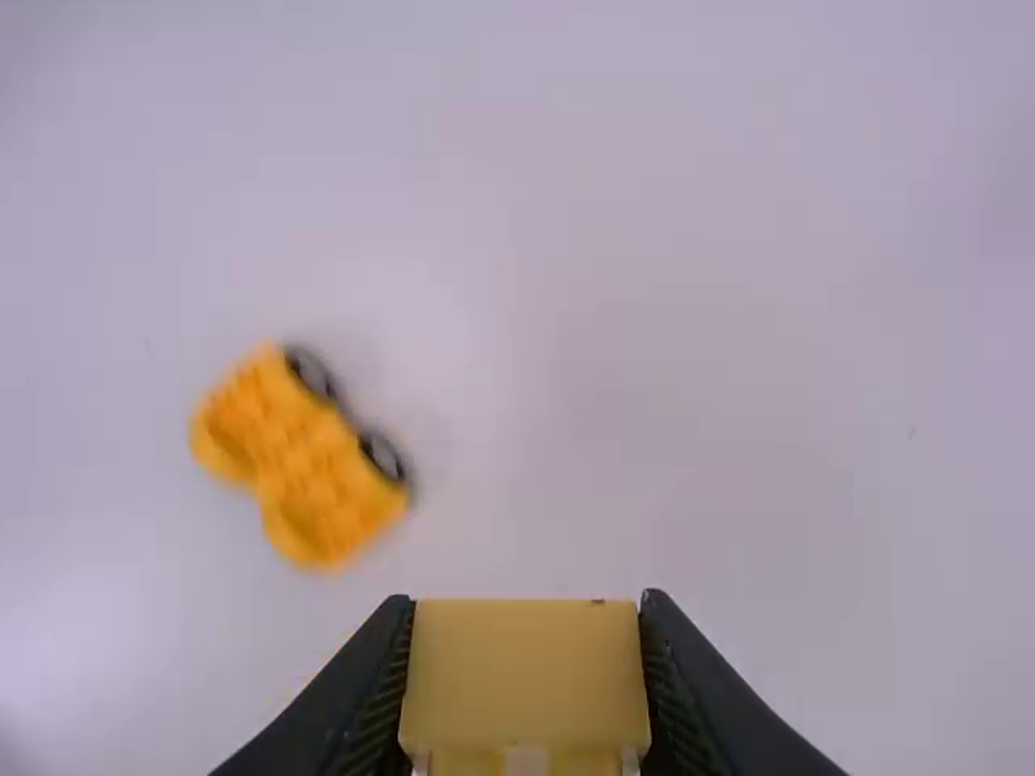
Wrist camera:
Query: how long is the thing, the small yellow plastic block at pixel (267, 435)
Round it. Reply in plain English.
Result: My estimate is 9 cm.
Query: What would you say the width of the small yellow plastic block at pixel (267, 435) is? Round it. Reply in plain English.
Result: 5 cm wide.
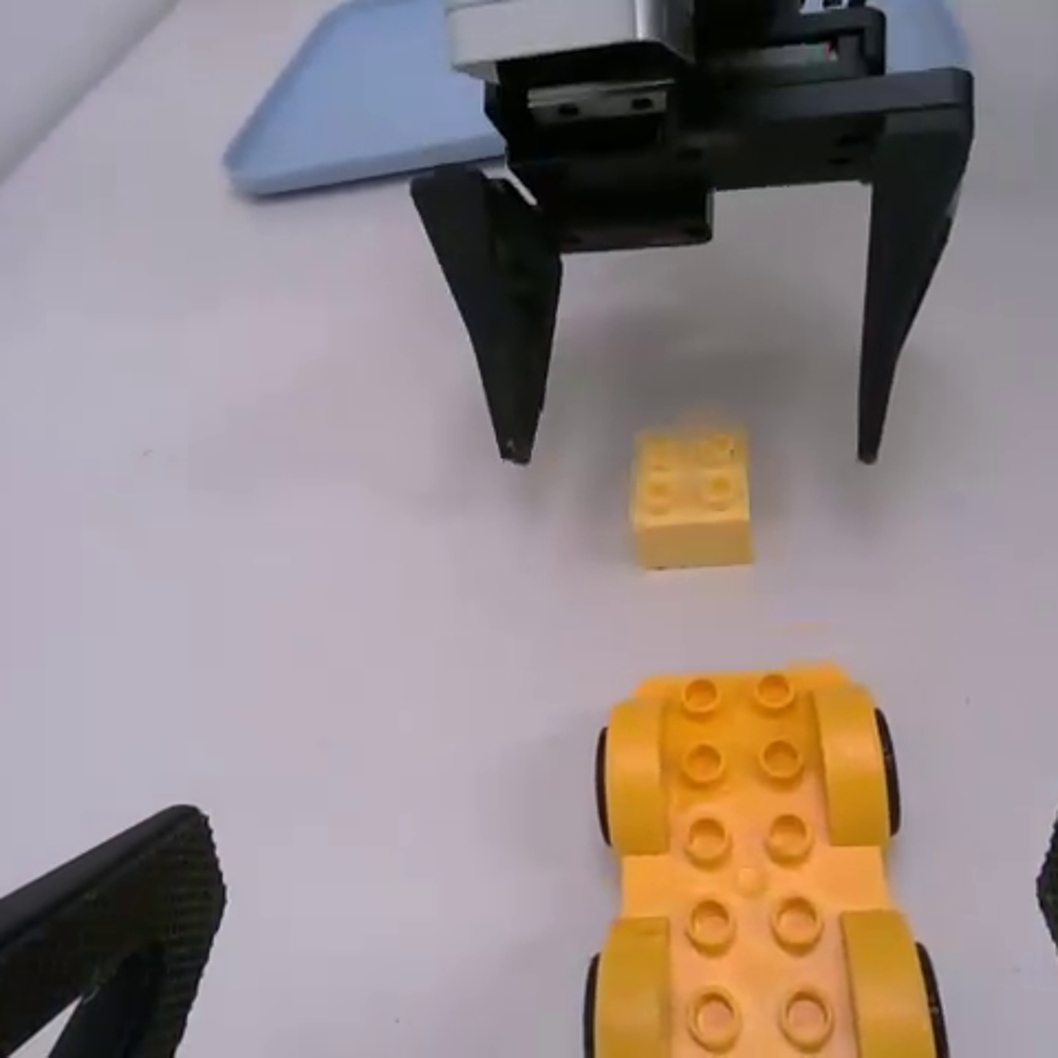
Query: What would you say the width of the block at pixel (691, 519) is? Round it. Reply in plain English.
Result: 3 cm wide.
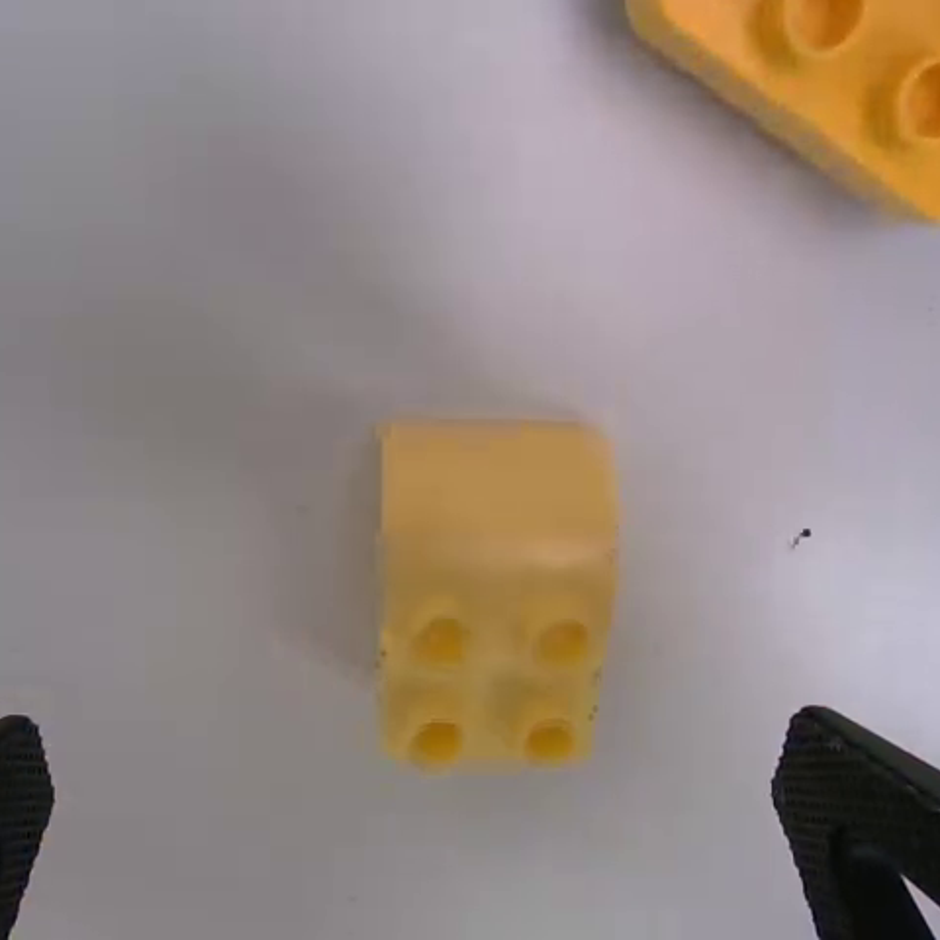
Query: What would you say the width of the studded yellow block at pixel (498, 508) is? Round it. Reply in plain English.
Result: 3 cm wide.
